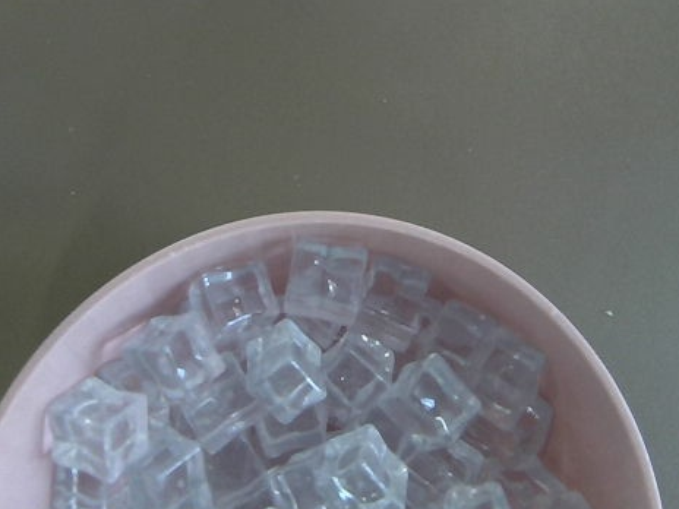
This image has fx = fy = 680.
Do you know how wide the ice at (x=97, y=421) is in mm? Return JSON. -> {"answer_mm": 32}
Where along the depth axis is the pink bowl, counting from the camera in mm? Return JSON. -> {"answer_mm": 217}
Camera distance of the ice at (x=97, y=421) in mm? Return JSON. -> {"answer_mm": 212}
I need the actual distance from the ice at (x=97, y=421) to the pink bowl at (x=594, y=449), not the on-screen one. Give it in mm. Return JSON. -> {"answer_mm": 158}
